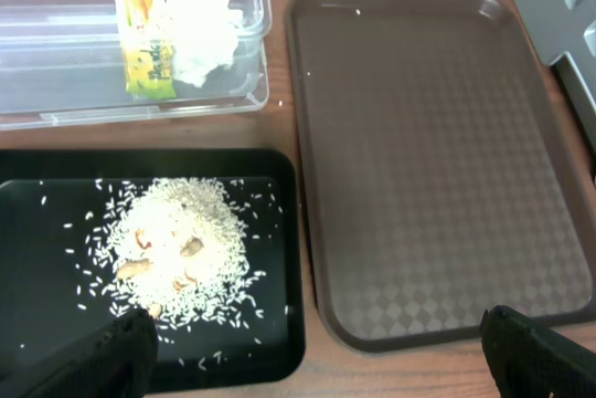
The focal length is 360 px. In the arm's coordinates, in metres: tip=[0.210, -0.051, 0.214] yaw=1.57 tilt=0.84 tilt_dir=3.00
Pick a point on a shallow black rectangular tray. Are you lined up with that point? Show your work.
Shallow black rectangular tray: at (21, 276)
Spot straight below the gripper: (273, 334)
Gap right in the picture ~ -0.205 m
Gap up in the picture ~ 0.040 m
Picture right, in the arm's axes = (cos(yaw), sin(yaw)) = (cos(1.57), sin(1.57)) = (0.001, 1.000)
Picture up, in the arm's axes = (-sin(yaw), cos(yaw)) = (-1.000, 0.001)
Move = gap right * picture right + gap up * picture up = -0.205 * (0.001, 1.000) + 0.040 * (-1.000, 0.001) = (-0.040, -0.205) m
Target = tip + move = (0.210, -0.051) + (-0.040, -0.205) = (0.170, -0.256) m
Distance to move = sqrt((-0.040)**2 + (-0.205)**2) = 0.209 m
Lined up (within 0.02 m)? 0.209 >= 0.02, so no
